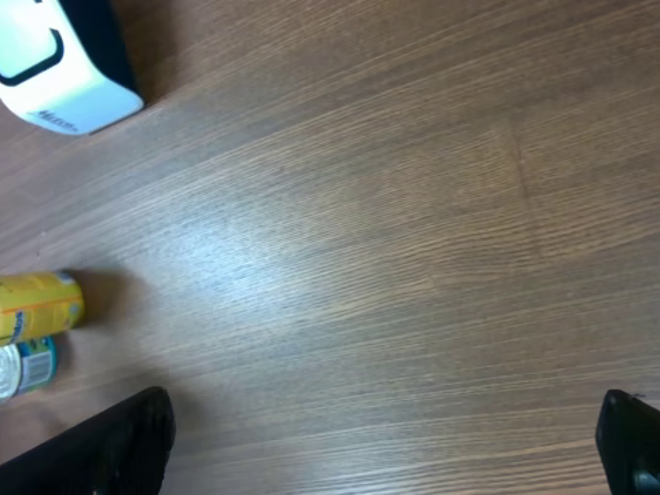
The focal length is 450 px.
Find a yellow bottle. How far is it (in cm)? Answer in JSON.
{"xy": [8, 310], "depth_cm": 34.1}
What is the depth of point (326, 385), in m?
0.345
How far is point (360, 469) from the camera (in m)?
0.341
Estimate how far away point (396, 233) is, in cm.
32.4
